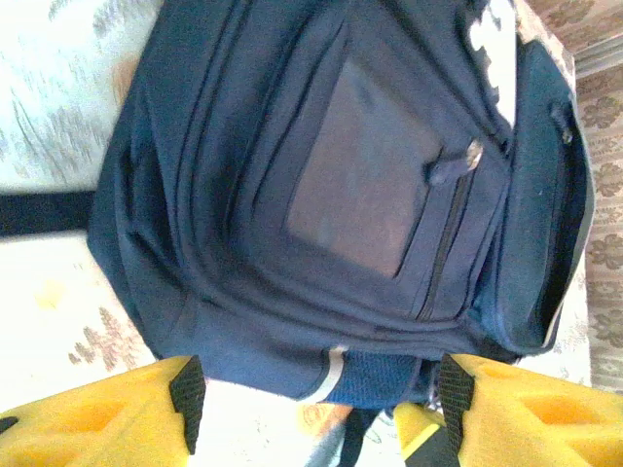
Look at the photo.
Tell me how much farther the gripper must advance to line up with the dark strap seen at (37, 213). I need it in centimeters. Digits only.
10.7
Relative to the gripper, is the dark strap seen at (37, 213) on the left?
yes
